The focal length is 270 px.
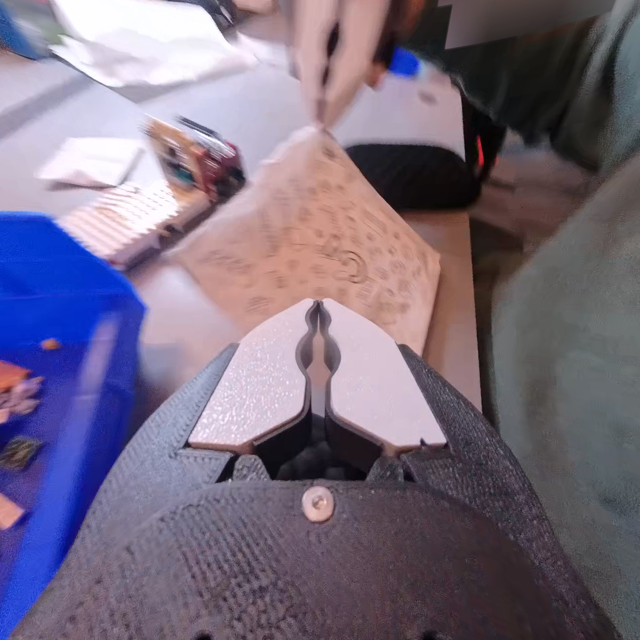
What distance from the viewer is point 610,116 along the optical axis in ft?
0.80

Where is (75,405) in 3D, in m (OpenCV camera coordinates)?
(-0.122, 0.043, 0.134)

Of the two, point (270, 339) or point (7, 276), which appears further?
point (7, 276)

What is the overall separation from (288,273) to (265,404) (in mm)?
101

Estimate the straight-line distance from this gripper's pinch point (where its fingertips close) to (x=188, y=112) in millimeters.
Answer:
430

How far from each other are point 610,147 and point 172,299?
1.351 ft

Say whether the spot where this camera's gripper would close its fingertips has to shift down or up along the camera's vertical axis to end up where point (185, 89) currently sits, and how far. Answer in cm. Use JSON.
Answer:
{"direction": "up", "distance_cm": 35.8}

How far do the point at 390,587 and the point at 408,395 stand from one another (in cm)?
4.3

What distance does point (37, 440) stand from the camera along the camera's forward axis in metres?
0.17

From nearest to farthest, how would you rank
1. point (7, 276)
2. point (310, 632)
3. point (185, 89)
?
point (310, 632)
point (7, 276)
point (185, 89)

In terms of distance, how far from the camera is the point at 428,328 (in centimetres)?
24.0

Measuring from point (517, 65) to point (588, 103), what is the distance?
0.08 m

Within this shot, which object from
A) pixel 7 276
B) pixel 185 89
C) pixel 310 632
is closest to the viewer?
pixel 310 632

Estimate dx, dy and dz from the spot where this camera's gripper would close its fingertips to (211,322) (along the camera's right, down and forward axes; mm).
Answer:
(-90, 11, 77)

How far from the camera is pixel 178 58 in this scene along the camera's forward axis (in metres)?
0.42

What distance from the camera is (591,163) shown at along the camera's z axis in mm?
272

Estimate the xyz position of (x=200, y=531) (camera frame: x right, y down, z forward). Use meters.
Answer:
(-0.020, 0.036, 0.046)

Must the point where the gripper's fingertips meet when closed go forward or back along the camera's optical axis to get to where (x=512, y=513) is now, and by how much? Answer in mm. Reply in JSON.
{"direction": "back", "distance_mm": 92}

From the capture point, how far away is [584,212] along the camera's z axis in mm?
202

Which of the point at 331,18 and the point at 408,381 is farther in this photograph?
the point at 331,18

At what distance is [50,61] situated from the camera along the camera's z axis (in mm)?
435

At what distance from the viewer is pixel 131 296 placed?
17.5 centimetres

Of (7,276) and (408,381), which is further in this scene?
(7,276)

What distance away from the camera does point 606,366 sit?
0.512 feet

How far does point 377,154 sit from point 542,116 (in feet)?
0.57

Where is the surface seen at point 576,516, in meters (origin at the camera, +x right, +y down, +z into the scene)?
(0.143, 0.110, 0.150)

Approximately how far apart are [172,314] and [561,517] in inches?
11.60
